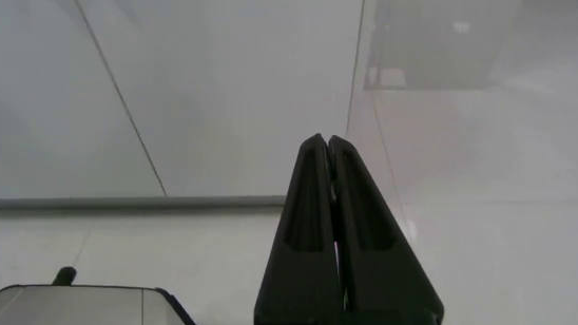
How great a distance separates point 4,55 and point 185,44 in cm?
28.9

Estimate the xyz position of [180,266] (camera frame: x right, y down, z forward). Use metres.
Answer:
(-0.245, 0.237, 0.794)

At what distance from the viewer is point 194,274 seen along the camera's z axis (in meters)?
0.78

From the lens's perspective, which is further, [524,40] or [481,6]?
[524,40]

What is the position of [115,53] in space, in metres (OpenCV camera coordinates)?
(-0.268, -0.169, 0.537)

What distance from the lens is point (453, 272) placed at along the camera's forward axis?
2.531 ft

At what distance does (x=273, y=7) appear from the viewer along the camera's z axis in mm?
476

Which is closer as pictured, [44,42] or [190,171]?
[44,42]

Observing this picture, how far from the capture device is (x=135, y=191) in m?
0.81

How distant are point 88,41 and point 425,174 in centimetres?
84.5

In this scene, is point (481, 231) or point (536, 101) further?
point (536, 101)

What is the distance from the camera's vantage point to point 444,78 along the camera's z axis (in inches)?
49.03

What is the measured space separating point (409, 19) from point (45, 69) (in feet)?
3.29

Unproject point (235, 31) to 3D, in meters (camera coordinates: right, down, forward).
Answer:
(-0.077, -0.191, 0.499)

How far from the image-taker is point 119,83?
584 millimetres

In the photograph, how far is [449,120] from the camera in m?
1.10

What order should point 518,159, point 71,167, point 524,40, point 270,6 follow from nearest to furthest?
point 270,6
point 71,167
point 518,159
point 524,40

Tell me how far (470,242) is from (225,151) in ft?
2.05

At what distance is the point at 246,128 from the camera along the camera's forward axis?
0.64 metres

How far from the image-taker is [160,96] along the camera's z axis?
592mm

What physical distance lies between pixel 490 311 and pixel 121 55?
2.834ft

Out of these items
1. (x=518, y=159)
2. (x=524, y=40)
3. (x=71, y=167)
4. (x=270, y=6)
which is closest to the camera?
(x=270, y=6)

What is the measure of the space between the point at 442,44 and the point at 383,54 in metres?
0.21
